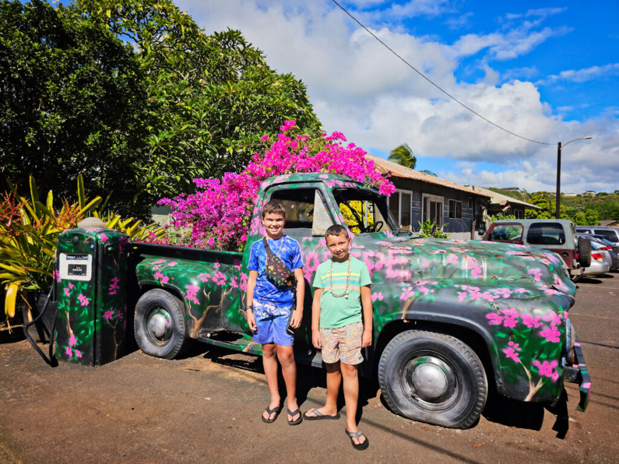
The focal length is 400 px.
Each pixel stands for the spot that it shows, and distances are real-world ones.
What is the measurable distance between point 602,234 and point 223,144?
1703 centimetres

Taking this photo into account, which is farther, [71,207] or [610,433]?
[71,207]

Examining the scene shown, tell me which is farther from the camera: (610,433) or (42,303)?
(42,303)

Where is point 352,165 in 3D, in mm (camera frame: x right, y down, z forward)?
(662, -1023, 6125)

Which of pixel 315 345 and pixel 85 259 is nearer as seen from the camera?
pixel 315 345

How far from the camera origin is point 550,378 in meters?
2.77

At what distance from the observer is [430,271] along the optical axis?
338 centimetres

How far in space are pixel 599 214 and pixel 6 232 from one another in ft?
251

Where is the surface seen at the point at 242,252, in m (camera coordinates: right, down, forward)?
(-0.69, 0.21, 4.12)

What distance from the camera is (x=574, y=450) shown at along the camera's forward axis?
9.49 ft

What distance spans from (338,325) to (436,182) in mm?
16109

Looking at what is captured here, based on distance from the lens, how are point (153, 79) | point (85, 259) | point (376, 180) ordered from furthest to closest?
point (153, 79) > point (376, 180) > point (85, 259)

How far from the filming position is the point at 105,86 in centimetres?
705

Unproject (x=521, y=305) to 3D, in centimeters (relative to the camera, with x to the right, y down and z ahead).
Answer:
(152, 53, 286)

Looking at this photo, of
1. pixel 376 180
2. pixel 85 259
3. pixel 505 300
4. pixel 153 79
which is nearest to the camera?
pixel 505 300

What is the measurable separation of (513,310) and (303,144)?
15.1 ft

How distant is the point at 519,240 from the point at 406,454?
9078 millimetres

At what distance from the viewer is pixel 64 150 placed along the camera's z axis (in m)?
7.04

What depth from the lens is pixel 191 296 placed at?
4281 millimetres

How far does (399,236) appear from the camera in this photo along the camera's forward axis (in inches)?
167

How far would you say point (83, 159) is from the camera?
7496 mm

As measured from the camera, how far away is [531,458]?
9.16 feet

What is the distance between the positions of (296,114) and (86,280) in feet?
19.8
